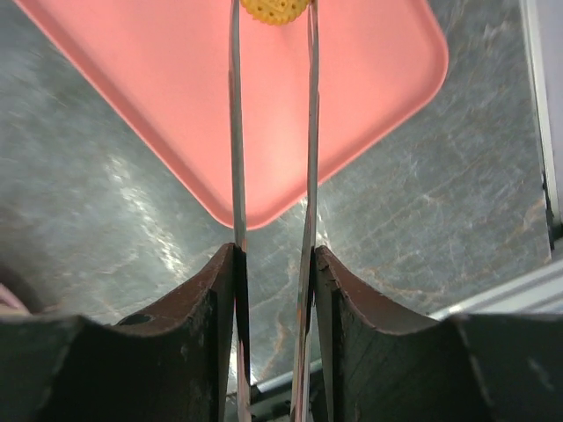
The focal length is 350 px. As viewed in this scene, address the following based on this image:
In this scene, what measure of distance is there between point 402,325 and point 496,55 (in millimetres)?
294

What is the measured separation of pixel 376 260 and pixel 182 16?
10.08 inches

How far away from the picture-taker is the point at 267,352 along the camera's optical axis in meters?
0.34

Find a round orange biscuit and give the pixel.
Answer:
(274, 9)

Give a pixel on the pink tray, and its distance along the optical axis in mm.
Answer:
(352, 79), 264 mm

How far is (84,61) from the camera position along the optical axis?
9.29 inches

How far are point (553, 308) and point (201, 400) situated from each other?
1.412ft

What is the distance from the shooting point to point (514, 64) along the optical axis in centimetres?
27.7

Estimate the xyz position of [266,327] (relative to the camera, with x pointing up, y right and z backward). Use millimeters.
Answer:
(-112, -13, -335)

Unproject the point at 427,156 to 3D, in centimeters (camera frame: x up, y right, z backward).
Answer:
(4.8, 12.7, -29.5)

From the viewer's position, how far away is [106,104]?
25.4cm

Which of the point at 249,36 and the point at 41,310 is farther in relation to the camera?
the point at 41,310

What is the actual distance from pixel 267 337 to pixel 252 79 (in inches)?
9.33

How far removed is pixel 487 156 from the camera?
0.30 metres

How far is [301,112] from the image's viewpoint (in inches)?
10.56

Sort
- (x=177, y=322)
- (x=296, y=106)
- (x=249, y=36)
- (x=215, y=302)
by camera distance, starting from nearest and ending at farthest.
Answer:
(x=177, y=322) < (x=215, y=302) < (x=249, y=36) < (x=296, y=106)

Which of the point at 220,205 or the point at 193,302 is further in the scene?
the point at 220,205

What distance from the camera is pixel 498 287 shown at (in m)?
0.35

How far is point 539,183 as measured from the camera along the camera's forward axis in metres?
0.32
